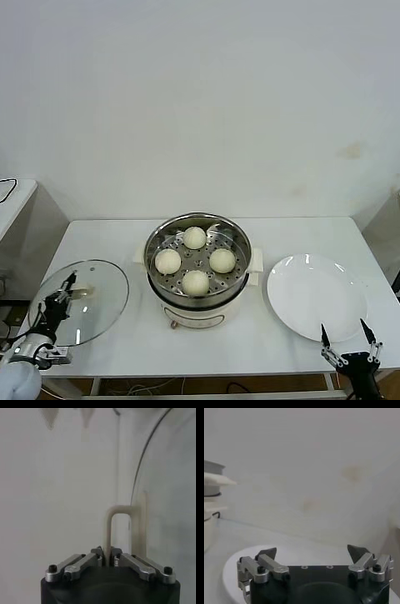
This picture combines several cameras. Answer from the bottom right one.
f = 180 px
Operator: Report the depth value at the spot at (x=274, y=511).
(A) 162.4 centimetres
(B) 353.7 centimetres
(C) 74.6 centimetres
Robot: C
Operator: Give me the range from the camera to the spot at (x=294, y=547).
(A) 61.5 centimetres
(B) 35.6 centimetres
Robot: A
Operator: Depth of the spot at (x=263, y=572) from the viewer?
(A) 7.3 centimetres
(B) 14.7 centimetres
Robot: B
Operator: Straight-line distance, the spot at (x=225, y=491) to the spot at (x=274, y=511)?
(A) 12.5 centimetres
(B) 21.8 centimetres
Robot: B
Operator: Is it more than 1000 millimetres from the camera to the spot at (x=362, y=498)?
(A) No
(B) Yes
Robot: A
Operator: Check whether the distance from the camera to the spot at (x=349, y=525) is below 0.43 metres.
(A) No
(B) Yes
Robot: A
